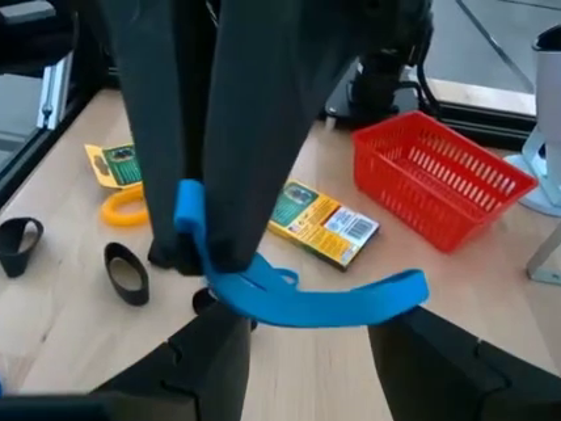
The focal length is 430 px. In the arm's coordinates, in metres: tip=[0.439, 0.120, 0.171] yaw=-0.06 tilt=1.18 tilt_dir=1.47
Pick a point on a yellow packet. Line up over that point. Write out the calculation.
Yellow packet: at (323, 217)
Spot straight below the gripper: (315, 307)
Offset right in the picture ~ 0.052 m
Offset up in the picture ~ 0.235 m
Picture right, in the arm's axes = (cos(yaw), sin(yaw)) = (cos(-0.06), sin(-0.06)) = (0.998, -0.060)
Picture up, in the arm's axes = (-sin(yaw), cos(yaw)) = (0.060, 0.998)
Move = offset right * picture right + offset up * picture up = 0.052 * (0.998, -0.060) + 0.235 * (0.060, 0.998) = (0.066, 0.231) m
Goal = tip + move = (0.439, 0.120) + (0.066, 0.231) = (0.505, 0.351) m
Length of the move = sqrt(0.066**2 + 0.231**2) = 0.240 m
Lined up before the move (within 0.02 m)? 0.240 >= 0.02, so no
